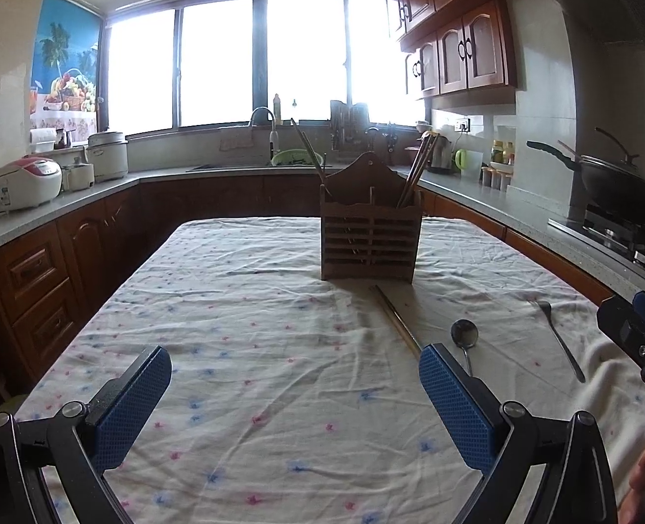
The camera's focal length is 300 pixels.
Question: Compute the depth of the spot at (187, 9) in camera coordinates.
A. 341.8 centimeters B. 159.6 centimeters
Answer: B.

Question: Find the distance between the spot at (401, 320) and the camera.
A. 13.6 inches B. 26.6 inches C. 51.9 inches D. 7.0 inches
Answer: A.

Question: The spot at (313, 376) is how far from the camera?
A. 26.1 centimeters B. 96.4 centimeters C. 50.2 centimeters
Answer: A.

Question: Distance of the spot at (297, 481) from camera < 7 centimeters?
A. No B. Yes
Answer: A.

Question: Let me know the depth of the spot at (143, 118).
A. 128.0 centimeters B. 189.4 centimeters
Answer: B.

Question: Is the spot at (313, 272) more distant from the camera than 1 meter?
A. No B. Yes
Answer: A.

